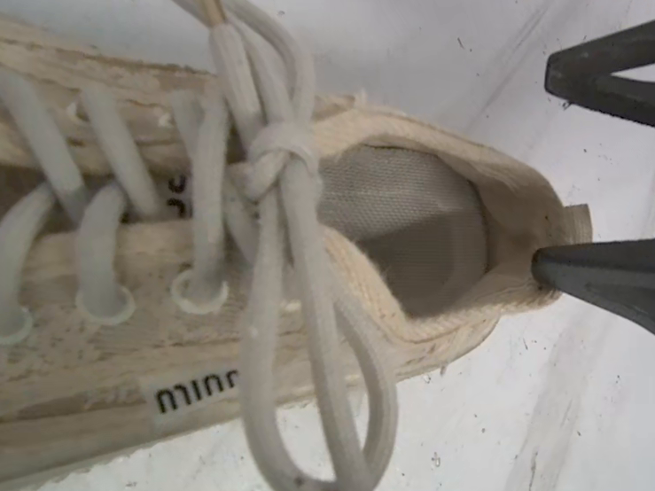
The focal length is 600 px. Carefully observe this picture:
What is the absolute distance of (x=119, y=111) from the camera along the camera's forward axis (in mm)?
114

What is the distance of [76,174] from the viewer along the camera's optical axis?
0.353 feet

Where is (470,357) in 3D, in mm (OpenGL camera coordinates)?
(63, -45, -248)

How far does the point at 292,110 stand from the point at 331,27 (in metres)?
0.135

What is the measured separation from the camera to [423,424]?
0.228 m

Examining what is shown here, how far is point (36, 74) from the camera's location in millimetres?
114

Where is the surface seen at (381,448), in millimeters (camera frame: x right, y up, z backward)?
(10, -33, -101)

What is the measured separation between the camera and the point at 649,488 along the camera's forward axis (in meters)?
0.319

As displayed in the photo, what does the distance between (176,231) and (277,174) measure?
21 mm

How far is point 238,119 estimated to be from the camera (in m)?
0.104

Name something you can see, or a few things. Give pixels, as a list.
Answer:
- lace (296, 312)

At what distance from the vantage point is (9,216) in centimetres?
10.4

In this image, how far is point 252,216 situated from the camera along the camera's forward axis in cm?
10.1

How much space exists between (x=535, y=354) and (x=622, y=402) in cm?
8.5
